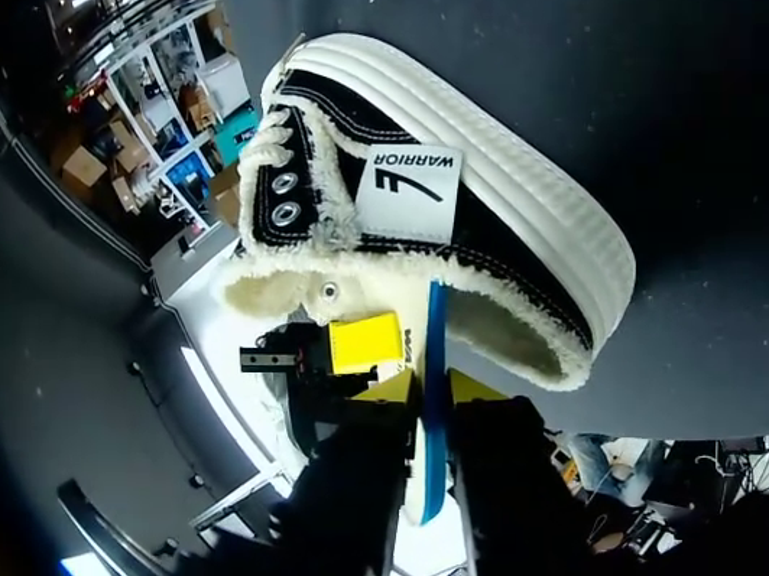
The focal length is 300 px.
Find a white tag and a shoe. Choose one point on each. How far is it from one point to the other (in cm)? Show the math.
White tag: at (409, 185), depth ≈ 10.1 cm
Shoe: at (538, 267), depth ≈ 9.3 cm
Offset across the image ≈ 5.0 cm
Depth offset = 10.1 − 9.3 = 0.8 cm
Distance = √(offset across the image² + depth offset²) = √(5.0² + 0.8²) = 5.1 cm
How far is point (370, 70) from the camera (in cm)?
12.0
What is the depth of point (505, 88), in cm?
10.1
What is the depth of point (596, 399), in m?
0.175
